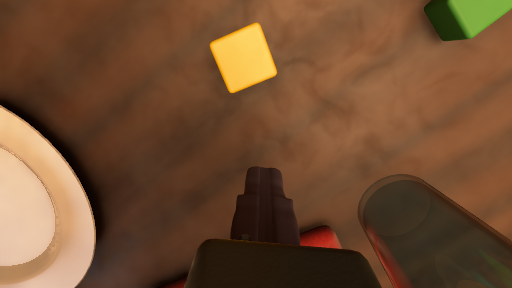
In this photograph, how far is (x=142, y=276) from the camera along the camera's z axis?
0.854 feet

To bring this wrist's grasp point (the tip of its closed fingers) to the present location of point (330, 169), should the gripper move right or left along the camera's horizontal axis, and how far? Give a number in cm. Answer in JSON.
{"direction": "right", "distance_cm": 5.8}

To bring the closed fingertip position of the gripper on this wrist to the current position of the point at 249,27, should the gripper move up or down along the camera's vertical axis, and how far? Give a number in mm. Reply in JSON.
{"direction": "up", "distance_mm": 92}

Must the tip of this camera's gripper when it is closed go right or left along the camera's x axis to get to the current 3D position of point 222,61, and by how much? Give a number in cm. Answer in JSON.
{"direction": "left", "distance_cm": 2.6}

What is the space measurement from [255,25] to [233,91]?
0.136 ft

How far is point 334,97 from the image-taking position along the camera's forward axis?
7.90 inches

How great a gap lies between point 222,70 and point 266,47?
31 millimetres

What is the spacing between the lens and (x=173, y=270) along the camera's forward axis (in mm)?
257

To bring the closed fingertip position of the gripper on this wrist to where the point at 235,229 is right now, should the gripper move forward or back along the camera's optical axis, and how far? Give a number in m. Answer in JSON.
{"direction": "back", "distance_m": 0.065}

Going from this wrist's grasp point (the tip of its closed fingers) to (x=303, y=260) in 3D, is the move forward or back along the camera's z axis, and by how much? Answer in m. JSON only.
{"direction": "back", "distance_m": 0.123}

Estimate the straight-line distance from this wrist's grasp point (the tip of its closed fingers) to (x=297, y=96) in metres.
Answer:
0.073

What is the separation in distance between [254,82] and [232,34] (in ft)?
0.102

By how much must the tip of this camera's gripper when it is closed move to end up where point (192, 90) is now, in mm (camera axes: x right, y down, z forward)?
(-54, -64, 34)

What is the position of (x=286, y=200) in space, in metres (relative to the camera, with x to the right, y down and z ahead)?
(0.015, 0.027, 0.126)

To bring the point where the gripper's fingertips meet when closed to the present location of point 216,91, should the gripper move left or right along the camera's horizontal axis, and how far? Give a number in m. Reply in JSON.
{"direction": "left", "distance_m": 0.035}

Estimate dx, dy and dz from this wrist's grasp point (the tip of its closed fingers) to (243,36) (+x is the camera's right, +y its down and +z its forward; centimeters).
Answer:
(-1.2, -8.7, -1.0)

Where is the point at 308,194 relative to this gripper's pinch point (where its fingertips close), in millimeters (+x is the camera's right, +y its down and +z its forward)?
(41, 22, 60)

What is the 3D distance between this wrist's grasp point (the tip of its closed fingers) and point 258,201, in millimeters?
45

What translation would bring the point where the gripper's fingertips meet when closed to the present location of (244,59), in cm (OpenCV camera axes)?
(-1.2, -7.5, -0.6)

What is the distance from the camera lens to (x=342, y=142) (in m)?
0.212
